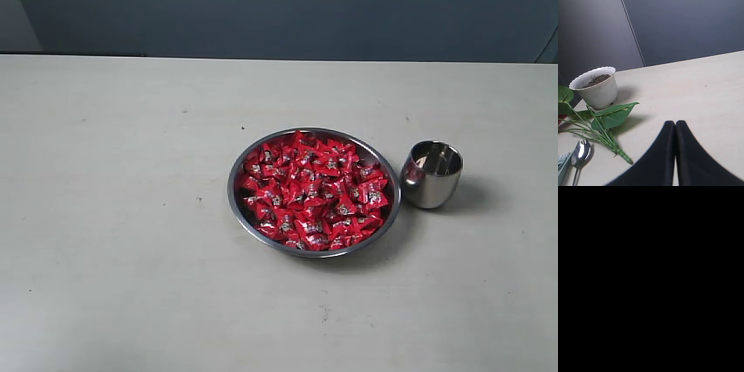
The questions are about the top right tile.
**Question:** Depth of the steel spoon located at column 581, row 152 from the viewer?
[A] 40.4 centimetres [B] 11.0 centimetres [C] 17.0 centimetres [D] 26.2 centimetres
**Answer:** A

**Question:** Measure how far the steel spoon located at column 581, row 152 sits above or below the gripper's centerline in the wrist view.
[A] up: 20.4 centimetres [B] down: 20.4 centimetres
**Answer:** B

**Question:** The green leafy sprig located at column 604, row 120 — how far ahead of the fingertips along the approach axis?
[A] 29.0 centimetres [B] 93.3 centimetres [C] 42.8 centimetres [D] 63.2 centimetres
**Answer:** A

